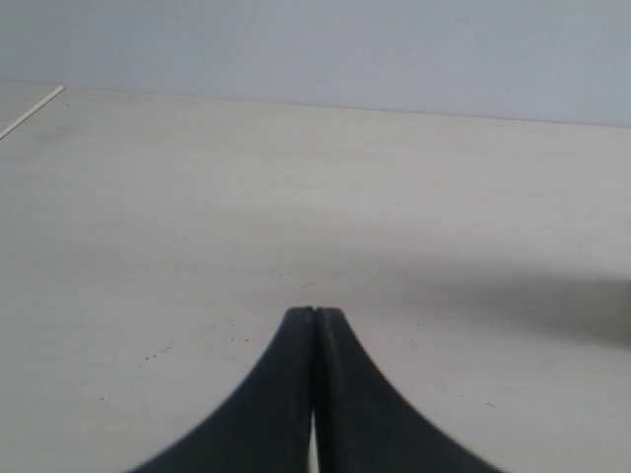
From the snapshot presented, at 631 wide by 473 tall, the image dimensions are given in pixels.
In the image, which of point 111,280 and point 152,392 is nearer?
point 152,392

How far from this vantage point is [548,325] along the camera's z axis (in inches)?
12.96

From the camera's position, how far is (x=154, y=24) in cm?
54.8

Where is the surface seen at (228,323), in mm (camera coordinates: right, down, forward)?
(-54, 69, 310)

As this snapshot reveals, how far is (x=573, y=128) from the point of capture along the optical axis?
606 millimetres

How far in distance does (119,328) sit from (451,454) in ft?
0.911

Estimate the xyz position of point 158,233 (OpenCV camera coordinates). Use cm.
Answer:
(-12.1, 1.4, 37.9)

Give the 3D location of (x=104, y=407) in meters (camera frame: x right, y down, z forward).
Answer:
(-0.110, 0.102, 0.258)

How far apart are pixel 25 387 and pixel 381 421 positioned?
0.860 ft

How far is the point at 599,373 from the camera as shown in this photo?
0.984 feet

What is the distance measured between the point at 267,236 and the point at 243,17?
28.6 centimetres

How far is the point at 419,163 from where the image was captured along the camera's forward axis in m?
0.504

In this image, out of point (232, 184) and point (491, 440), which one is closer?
point (491, 440)

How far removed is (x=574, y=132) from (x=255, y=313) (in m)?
0.479

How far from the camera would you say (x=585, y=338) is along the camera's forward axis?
322mm

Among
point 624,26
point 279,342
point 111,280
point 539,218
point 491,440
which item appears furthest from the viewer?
point 624,26

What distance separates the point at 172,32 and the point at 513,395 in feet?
1.626

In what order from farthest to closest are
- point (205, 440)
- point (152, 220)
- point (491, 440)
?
point (152, 220) → point (491, 440) → point (205, 440)

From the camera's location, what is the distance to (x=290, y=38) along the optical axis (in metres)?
0.553

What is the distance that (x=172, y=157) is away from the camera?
1.560ft

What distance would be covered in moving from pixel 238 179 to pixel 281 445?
398 millimetres

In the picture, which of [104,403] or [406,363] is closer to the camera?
[104,403]

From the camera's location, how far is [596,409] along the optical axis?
27.9cm
